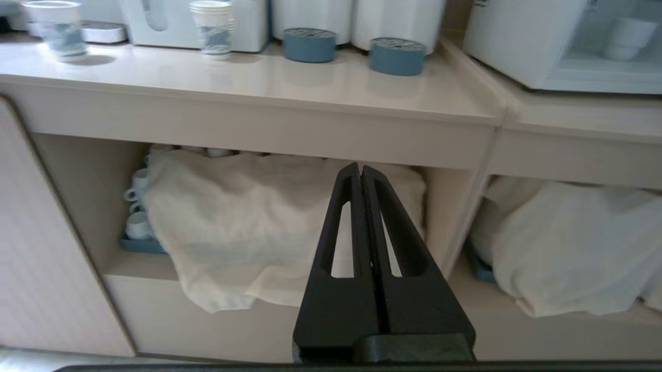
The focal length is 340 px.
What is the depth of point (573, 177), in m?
0.600
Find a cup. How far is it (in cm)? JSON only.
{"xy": [68, 36], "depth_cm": 59.9}
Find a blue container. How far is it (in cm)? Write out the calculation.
Pixel: (396, 53)
Endpoints: (370, 52), (424, 61)
Size in pixels = √((424 - 370)² + (61 - 52)²) = 55 px
Actual size ≈ 11.5 cm
Distance from the camera = focal length · actual size / size in pixels = 340 · 11.5 / 55 = 71.1 cm
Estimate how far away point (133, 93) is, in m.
0.553
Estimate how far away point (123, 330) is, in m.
0.974
